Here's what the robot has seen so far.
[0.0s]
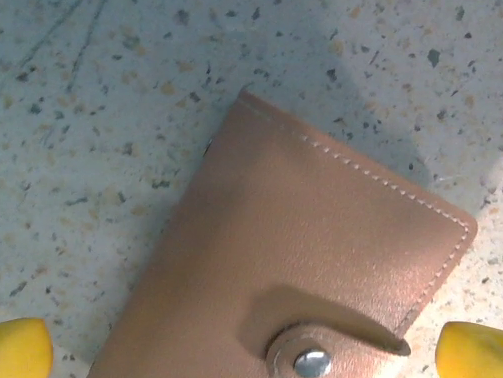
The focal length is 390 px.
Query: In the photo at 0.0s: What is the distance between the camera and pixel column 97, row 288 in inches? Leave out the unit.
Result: 4.6
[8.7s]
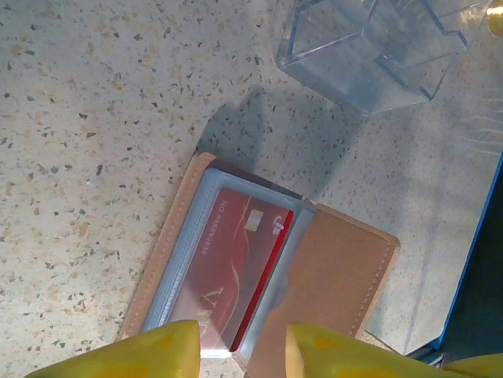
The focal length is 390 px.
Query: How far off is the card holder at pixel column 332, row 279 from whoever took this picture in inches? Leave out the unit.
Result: 7.1
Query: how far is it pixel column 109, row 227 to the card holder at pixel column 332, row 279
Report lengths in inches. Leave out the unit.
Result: 4.0
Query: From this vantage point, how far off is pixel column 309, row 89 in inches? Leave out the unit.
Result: 9.3
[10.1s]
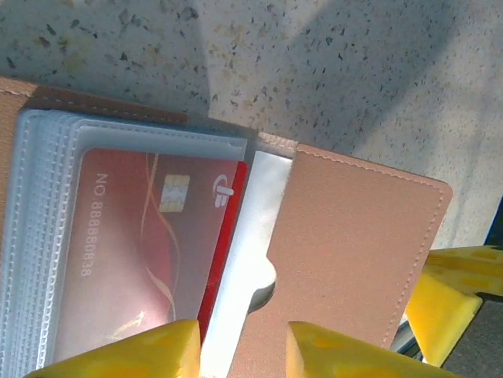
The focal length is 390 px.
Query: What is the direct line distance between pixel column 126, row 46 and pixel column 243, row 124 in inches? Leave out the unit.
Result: 2.1
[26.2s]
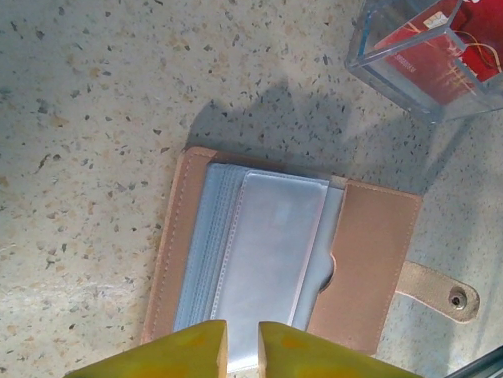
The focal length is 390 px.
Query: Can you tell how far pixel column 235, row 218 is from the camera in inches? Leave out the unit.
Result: 6.3
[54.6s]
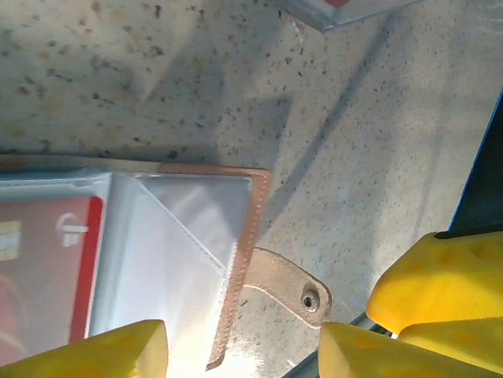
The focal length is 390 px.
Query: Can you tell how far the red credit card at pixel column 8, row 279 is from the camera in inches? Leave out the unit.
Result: 3.8
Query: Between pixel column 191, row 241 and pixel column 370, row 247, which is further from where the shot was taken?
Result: pixel column 370, row 247
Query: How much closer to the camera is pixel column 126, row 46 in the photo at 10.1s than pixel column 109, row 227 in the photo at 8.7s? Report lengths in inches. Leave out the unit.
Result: 2.3
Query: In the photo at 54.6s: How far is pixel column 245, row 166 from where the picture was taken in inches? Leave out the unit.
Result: 7.0
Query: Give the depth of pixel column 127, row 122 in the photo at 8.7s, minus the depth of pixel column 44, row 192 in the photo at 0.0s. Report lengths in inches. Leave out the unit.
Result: 2.0
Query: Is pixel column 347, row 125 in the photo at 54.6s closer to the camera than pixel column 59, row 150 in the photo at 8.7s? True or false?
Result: false
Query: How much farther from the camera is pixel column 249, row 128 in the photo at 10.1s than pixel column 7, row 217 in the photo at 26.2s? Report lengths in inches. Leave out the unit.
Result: 0.9
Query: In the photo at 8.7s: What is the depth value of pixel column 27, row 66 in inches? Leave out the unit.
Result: 4.9
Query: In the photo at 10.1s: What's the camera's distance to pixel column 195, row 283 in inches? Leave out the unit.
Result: 4.8
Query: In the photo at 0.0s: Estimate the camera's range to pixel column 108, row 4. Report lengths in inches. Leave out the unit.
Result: 3.7
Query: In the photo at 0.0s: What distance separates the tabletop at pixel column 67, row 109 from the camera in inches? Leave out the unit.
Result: 4.0
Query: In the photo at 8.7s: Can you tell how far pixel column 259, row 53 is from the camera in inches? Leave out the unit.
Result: 7.8
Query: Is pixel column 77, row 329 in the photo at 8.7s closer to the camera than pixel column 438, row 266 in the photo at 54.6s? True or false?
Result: false
